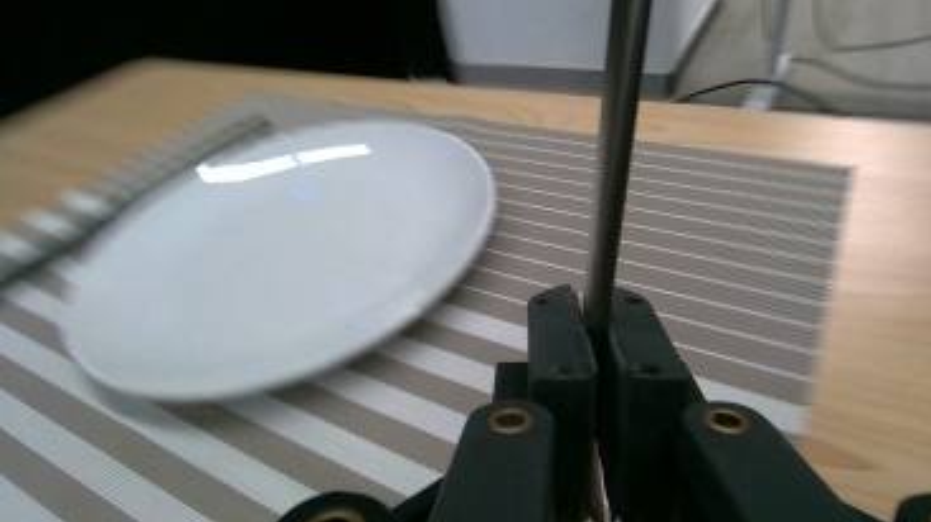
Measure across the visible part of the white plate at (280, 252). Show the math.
Real span ≈ 19.5 cm
Edges: (76, 360), (480, 159)
Span in the image = sqrt((480 - 76)^2 + (360 - 159)^2) = 451 px
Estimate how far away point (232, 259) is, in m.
0.28
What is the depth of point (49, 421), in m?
0.22
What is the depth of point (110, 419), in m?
0.22
